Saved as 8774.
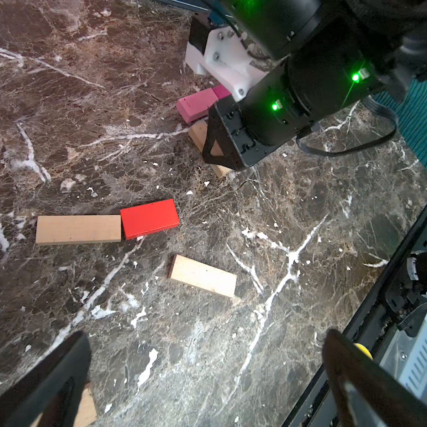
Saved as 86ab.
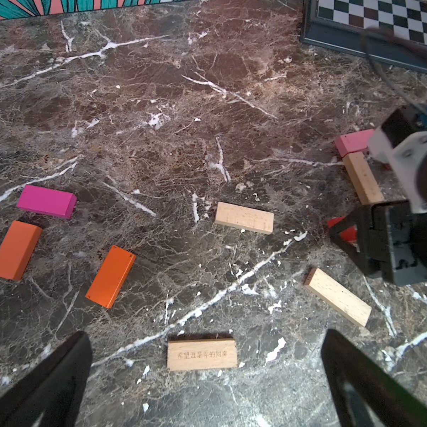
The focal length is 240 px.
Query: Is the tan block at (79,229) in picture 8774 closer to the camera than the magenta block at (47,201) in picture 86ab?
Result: Yes.
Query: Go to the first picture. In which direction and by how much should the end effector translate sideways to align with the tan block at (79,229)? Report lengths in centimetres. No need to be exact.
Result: Left 12 cm.
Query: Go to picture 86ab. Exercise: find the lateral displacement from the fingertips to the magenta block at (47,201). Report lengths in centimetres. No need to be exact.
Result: Left 19 cm.
